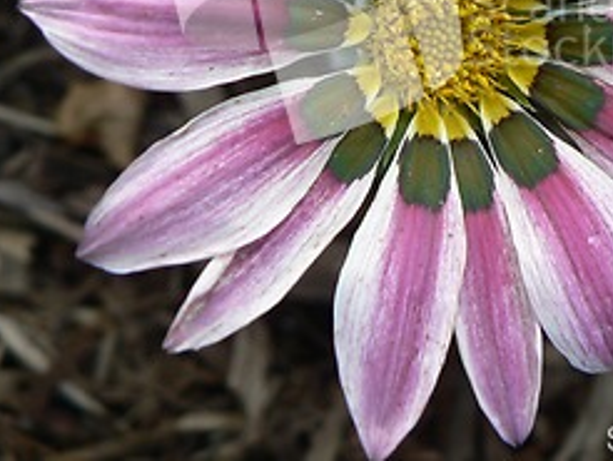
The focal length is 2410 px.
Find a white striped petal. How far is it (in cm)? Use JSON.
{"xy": [205, 188], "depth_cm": 20.7}
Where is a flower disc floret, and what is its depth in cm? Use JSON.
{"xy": [449, 41], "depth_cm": 23.3}
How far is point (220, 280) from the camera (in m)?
0.208
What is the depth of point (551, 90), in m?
0.229
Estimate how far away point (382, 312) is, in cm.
21.2
